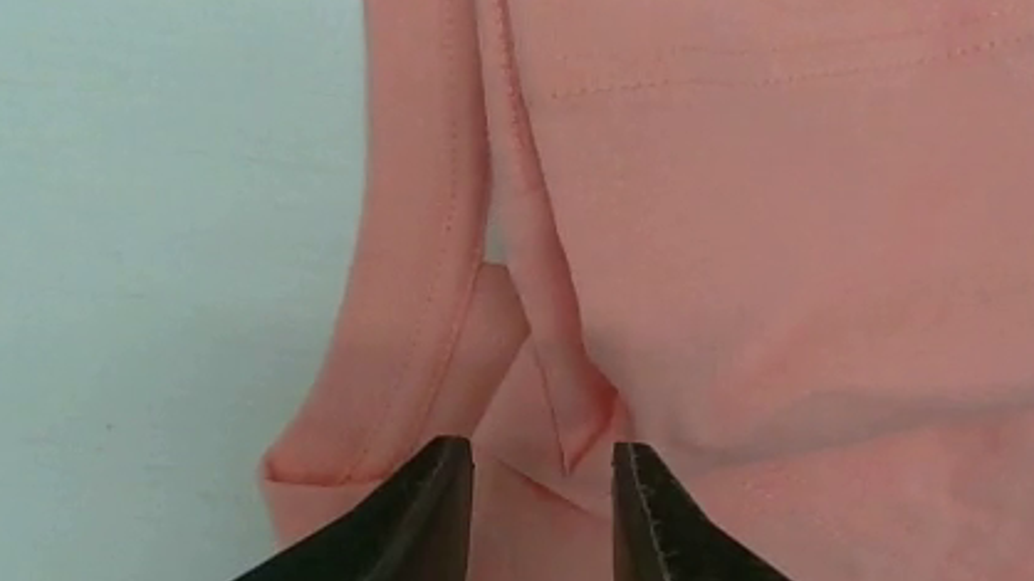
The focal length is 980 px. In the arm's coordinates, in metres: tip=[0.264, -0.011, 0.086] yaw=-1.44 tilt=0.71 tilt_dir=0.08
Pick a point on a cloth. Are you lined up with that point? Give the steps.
Cloth: at (918, 139)
Spot straight below the gripper: (537, 381)
Error right in the picture ≈ 0.081 m
Error up in the picture ≈ 0.052 m
Picture right, in the arm's axes = (cos(yaw), sin(yaw)) = (cos(-1.44), sin(-1.44)) = (0.130, -0.991)
Picture up, in the arm's axes = (-sin(yaw), cos(yaw)) = (0.991, 0.130)
Move = error right × picture right + error up × picture up = 0.081 × (0.130, -0.991) + 0.052 × (0.991, 0.130) = (0.062, -0.074) m
Target = tip + move = (0.264, -0.011) + (0.062, -0.074) = (0.326, -0.085) m
Length of the move = √(0.062² + (-0.074)²) = 0.097 m
Lined up (within 0.02 m)? 0.097 ≥ 0.02, so no
